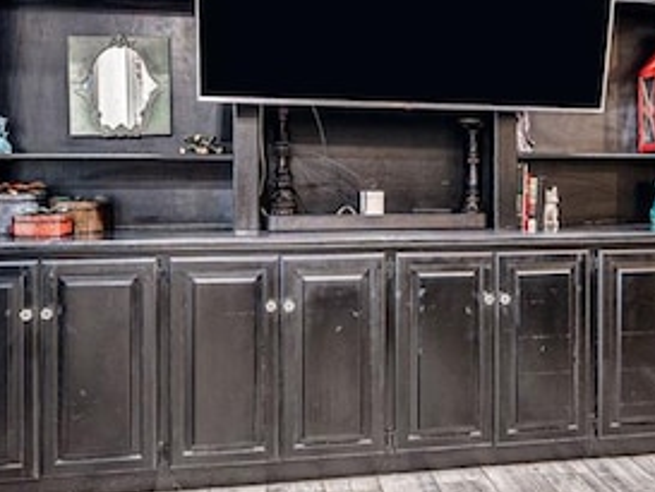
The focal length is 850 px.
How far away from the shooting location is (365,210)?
3.49 metres

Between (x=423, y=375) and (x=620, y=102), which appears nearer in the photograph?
(x=423, y=375)

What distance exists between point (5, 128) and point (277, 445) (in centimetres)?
160

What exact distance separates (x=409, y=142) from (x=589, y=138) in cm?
84

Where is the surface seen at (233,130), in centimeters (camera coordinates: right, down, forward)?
(-35, -45, 337)

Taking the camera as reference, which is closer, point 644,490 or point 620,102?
point 644,490

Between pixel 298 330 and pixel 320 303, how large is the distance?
12 cm

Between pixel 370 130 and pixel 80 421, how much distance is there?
62.2 inches

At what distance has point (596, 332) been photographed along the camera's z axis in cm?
317

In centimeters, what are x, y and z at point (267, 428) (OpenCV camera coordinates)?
(-20, 64, 309)

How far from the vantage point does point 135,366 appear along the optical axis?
9.98ft

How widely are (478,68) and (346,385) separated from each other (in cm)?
134

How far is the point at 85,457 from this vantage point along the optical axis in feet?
10.0

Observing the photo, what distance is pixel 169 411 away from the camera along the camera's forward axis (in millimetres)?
3069

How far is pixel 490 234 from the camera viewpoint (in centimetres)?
317

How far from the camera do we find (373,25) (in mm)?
3227

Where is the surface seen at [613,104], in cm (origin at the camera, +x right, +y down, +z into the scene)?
(130, -64, 369)

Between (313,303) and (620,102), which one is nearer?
(313,303)

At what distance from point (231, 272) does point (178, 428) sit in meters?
0.57

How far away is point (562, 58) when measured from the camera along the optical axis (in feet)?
11.0

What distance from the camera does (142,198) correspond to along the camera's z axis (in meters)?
3.54
